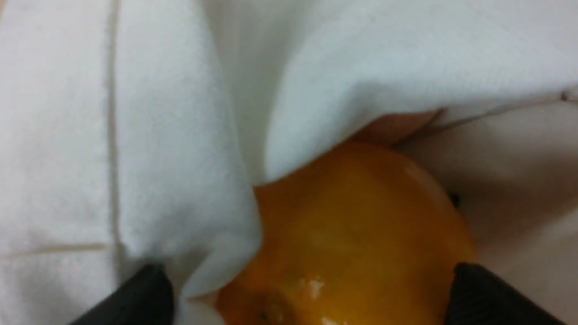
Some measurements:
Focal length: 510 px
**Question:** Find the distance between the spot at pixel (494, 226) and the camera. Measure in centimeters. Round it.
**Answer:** 16

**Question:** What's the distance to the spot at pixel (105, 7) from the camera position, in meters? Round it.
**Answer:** 0.12

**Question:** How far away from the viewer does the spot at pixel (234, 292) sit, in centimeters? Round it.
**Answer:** 12

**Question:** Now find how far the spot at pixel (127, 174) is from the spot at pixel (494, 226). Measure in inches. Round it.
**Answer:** 4

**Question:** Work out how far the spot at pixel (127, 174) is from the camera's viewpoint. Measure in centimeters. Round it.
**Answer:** 12

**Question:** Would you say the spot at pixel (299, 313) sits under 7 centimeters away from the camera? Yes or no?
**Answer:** no

